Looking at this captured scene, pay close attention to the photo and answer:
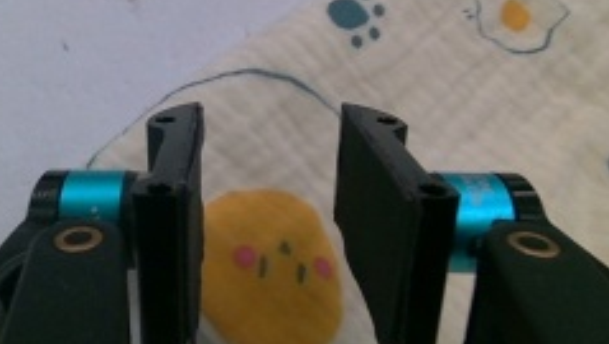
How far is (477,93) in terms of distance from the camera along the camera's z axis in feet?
0.529

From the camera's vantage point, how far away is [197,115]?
0.093 m

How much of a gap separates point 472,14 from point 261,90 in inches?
3.08

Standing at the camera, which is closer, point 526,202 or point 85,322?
point 85,322

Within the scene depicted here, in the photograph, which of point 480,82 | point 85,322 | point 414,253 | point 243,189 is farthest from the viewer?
point 480,82

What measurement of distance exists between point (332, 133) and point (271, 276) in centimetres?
4.0

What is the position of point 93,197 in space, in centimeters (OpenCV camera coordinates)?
(-3.0, 0.4, 7.6)

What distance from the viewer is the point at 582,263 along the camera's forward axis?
7.2 cm

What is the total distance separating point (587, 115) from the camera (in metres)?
0.169

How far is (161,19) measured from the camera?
15.5cm

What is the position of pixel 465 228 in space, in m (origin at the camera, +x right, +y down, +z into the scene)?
(0.021, 0.007, 0.081)

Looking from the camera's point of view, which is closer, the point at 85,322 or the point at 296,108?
the point at 85,322

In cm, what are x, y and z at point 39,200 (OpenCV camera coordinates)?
(-3.8, 0.4, 7.5)

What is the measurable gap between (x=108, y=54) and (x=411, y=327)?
108 mm

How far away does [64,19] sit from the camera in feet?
0.484

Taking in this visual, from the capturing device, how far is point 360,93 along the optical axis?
0.137 m

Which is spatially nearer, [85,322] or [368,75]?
[85,322]

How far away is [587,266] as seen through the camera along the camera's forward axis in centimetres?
7.1

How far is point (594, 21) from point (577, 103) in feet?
0.104

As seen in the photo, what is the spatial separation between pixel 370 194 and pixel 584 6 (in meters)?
0.135

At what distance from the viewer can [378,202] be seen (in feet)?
0.278

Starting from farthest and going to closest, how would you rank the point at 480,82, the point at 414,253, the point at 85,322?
the point at 480,82, the point at 414,253, the point at 85,322
